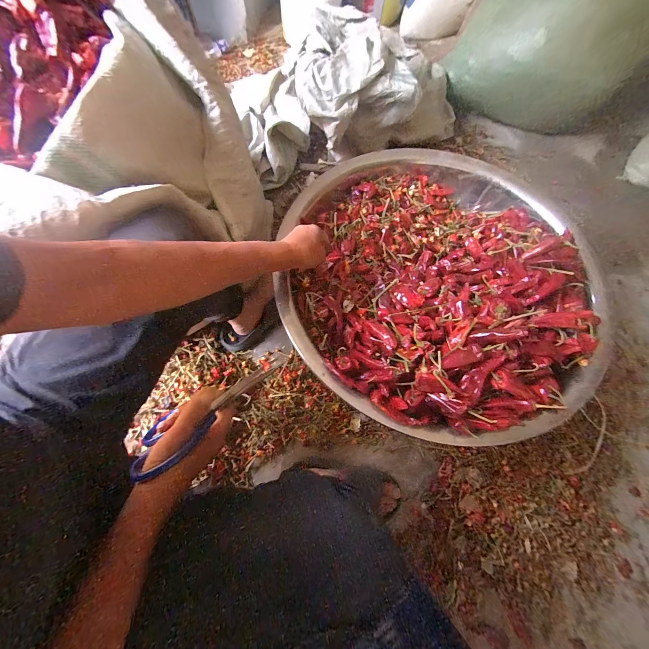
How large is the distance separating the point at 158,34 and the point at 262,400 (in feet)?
2.388

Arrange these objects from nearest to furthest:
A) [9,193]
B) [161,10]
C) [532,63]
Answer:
[9,193]
[161,10]
[532,63]

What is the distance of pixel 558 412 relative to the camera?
0.440 meters

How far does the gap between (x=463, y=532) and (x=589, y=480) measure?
13.57 inches

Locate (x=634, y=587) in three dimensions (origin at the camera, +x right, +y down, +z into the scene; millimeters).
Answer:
(721, 611, 637)

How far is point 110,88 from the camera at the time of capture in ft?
1.141

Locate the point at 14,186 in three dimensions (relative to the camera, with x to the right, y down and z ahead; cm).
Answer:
(-35.0, -15.5, 30.9)

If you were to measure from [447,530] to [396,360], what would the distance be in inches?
19.59

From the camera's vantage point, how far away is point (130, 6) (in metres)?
0.390

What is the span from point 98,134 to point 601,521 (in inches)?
48.30

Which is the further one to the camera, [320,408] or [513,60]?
[513,60]

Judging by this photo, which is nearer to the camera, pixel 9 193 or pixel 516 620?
pixel 9 193

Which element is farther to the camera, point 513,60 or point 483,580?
point 513,60

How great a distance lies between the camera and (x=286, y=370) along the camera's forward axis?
77.9cm

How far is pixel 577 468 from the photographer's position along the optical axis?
66.9 cm

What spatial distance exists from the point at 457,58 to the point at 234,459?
1.681 meters

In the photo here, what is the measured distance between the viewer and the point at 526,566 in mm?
601

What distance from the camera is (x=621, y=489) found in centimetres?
69.6

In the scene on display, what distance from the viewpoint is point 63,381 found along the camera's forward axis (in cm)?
34.6

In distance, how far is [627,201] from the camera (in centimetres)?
108.8

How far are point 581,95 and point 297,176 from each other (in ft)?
3.739

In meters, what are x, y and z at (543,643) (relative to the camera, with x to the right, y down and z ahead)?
(0.476, 0.692, 0.595)

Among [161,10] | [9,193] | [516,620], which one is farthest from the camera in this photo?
[516,620]
